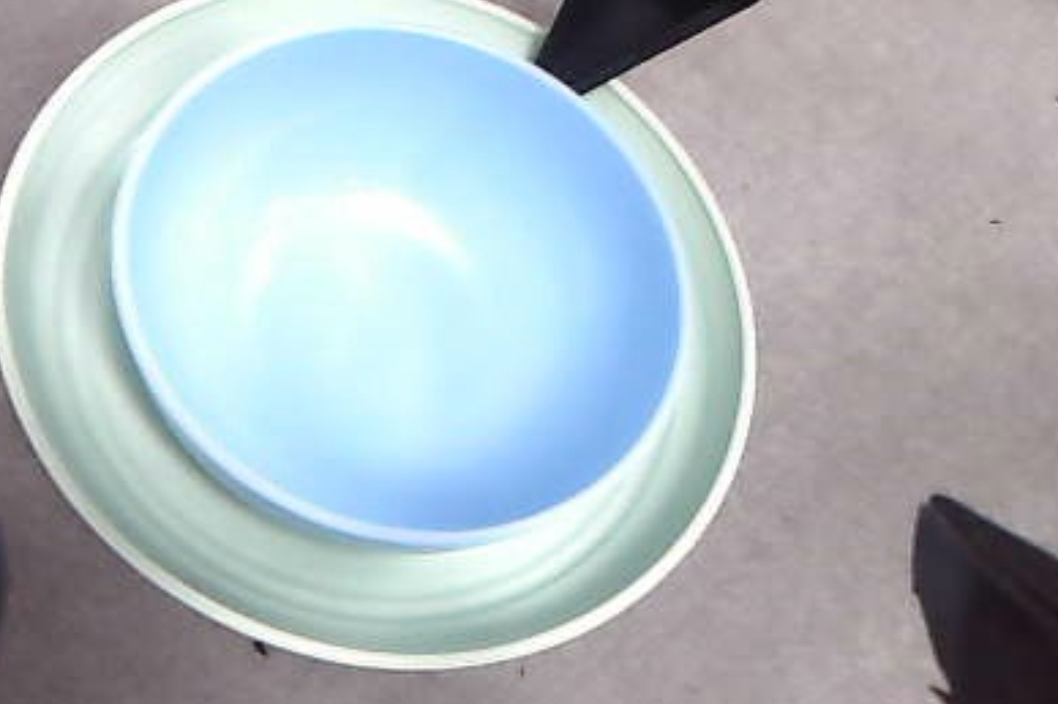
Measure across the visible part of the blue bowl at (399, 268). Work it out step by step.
Physical size ~ 14.6 cm
Edges: (116, 230), (680, 343)
Size in pixels = sqrt((680 - 116)**2 + (343 - 230)**2) = 575 px
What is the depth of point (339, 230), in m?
0.354
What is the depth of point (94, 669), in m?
0.338
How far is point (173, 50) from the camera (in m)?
0.344
